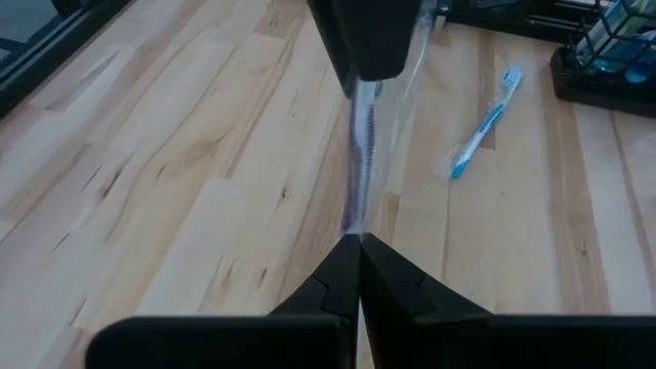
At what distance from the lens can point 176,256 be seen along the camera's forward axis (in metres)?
0.265

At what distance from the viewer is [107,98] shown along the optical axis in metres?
0.353

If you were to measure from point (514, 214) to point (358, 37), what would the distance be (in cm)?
28.1

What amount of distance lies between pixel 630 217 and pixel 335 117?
29.5cm

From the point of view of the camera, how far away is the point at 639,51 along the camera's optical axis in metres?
0.345

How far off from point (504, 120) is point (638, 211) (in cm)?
14.7

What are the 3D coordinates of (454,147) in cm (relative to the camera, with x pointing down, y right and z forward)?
(-4.2, 12.7, 33.9)

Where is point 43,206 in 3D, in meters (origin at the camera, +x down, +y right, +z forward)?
(0.016, -0.247, 0.283)

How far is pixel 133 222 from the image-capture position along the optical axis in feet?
0.916

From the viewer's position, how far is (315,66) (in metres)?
0.395

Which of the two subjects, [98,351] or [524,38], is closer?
[98,351]

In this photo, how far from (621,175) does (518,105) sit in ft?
0.402

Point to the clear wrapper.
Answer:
(355, 222)

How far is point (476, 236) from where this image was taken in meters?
0.288

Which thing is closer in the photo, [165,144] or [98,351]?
[98,351]

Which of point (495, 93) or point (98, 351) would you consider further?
point (495, 93)

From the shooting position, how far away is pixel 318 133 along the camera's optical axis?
340mm

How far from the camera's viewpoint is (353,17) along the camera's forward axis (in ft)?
0.250
